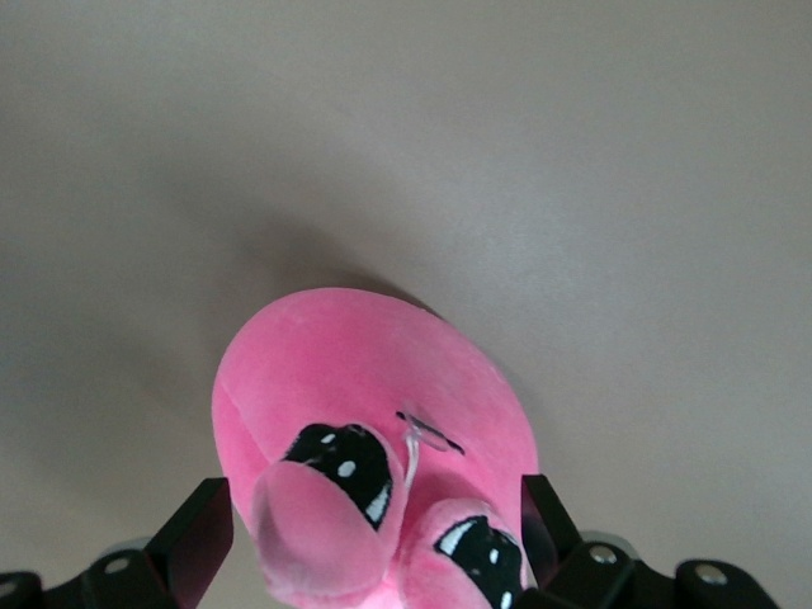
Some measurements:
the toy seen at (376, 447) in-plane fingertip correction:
0.00 m left, then 0.01 m up
